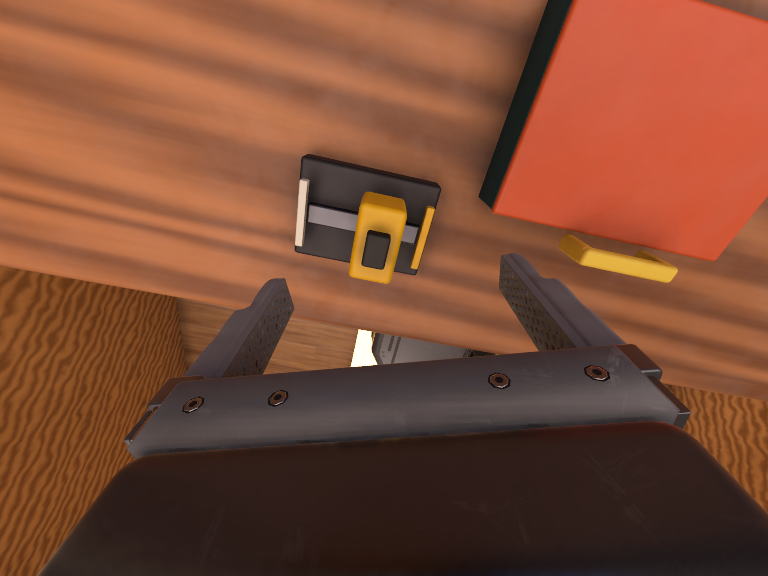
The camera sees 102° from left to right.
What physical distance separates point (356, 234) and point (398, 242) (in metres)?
0.029

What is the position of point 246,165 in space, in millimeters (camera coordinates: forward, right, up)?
(252, -112, 100)

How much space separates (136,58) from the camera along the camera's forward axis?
218 millimetres

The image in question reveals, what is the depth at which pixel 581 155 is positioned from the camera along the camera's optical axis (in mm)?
202

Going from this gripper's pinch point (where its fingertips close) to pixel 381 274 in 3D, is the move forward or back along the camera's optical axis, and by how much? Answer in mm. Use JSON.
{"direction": "forward", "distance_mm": 58}

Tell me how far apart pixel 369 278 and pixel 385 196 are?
61 mm

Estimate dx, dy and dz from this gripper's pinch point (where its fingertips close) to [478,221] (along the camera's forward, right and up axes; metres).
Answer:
(0.109, 0.079, 0.056)

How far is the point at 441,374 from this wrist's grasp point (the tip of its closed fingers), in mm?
95

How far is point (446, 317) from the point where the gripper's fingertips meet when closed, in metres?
0.174

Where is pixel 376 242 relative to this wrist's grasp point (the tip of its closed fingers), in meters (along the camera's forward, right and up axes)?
(0.036, -0.009, 0.027)

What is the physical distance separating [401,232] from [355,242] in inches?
1.26

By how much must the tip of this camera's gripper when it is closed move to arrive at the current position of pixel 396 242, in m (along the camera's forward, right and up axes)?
(0.046, 0.004, 0.028)

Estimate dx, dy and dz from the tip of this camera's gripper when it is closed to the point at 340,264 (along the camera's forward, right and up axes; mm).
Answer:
(131, -46, 20)

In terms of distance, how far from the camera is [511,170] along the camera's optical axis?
8.15 inches

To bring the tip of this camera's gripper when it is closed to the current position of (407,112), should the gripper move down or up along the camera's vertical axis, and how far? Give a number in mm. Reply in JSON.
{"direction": "up", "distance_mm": 129}

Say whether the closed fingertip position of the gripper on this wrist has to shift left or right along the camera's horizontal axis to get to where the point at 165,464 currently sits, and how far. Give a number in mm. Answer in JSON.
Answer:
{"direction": "left", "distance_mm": 47}

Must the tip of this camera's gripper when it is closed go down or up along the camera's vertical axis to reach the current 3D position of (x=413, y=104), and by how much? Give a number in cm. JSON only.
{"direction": "up", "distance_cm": 13.4}

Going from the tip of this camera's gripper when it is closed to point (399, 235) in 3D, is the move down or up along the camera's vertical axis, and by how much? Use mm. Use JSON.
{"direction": "up", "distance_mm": 33}

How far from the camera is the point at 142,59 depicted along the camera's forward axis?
0.218 m

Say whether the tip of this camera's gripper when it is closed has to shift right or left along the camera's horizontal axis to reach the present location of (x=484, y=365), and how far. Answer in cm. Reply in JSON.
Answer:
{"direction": "right", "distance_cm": 1.9}
